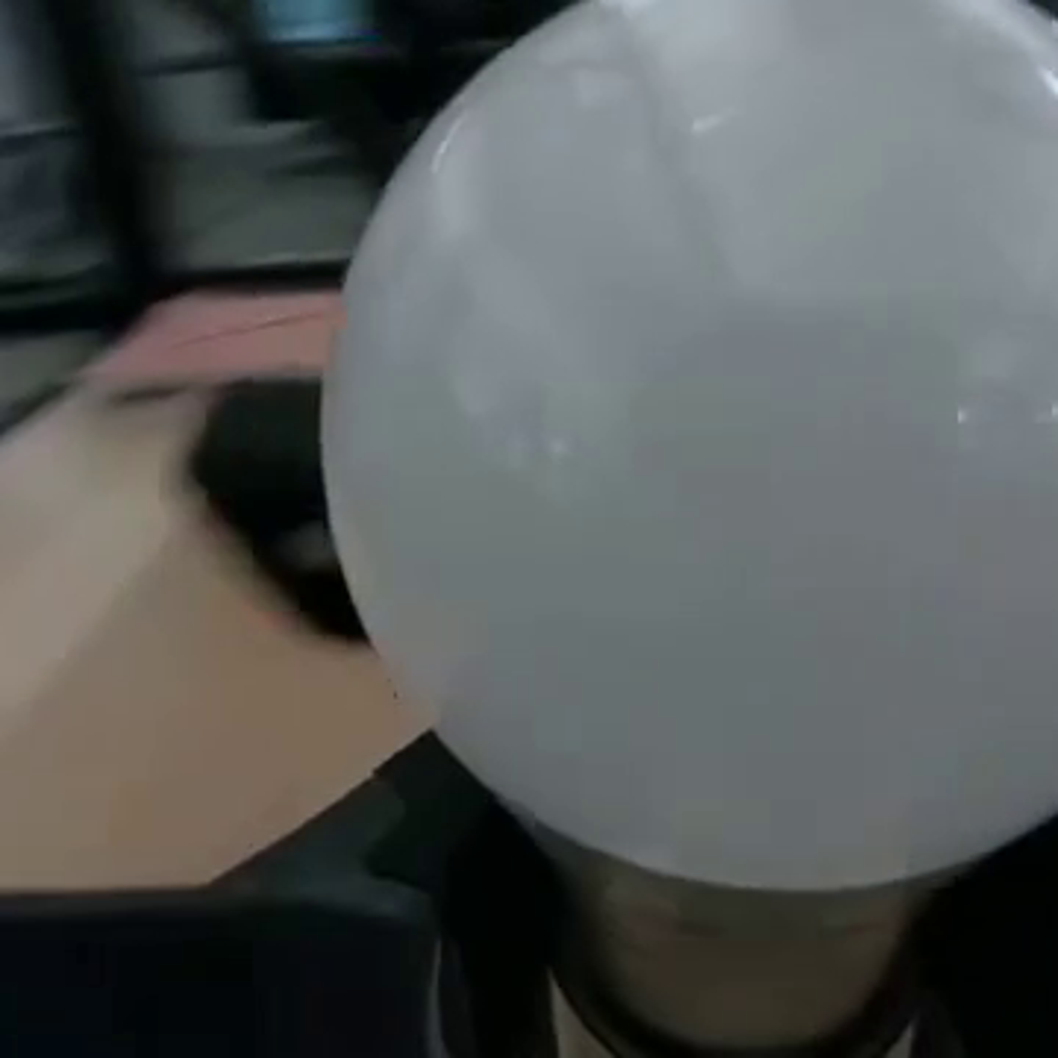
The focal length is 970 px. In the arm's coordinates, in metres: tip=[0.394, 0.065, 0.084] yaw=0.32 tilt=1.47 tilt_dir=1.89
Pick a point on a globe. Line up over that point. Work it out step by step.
Globe: pixel (794, 471)
Where the gripper would land: below the picture
Offset right in the picture ≈ 0.001 m
Offset up in the picture ≈ -0.035 m, ignoring height (the point only appears above the landing spot because of the viewpoint)
Picture right, in the arm's axes = (cos(yaw), sin(yaw)) = (cos(0.32), sin(0.32)) = (0.949, 0.315)
Picture up, in the arm's axes = (-sin(yaw), cos(yaw)) = (-0.315, 0.949)
Move = offset right × picture right + offset up × picture up = 0.001 × (0.949, 0.315) + (-0.035) × (-0.315, 0.949) = (0.012, -0.033) m
New position = tip + move = (0.394, 0.065) + (0.012, -0.033) = (0.406, 0.032) m
Distance to move = √(0.012² + (-0.033)²) = 0.035 m
Lined up already (within 0.02 m)? 0.035 ≥ 0.02, so no
